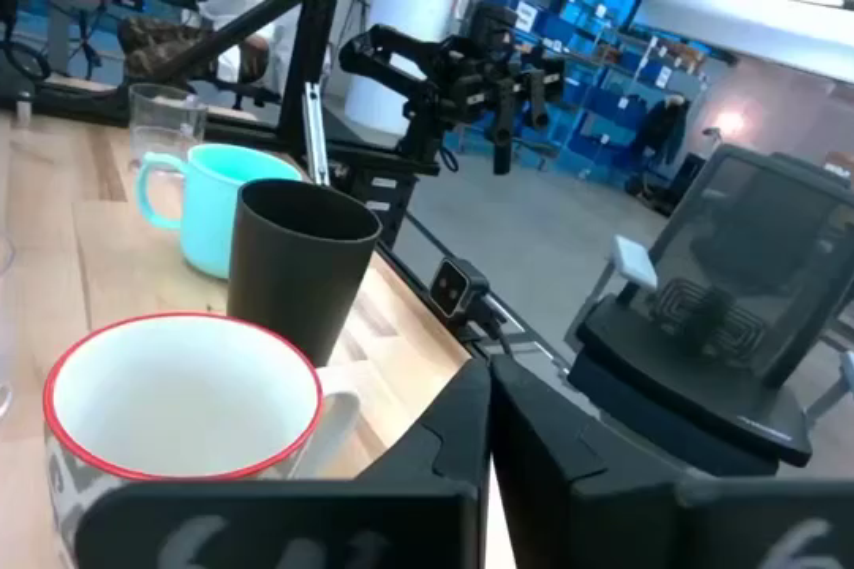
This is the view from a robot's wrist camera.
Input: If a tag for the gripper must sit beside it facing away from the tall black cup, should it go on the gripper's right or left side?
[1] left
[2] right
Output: 2
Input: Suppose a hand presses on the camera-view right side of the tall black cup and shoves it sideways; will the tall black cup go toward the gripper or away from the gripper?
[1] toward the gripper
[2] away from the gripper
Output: 2
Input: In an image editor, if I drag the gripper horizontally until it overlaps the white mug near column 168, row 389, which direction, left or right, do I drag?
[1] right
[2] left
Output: 2
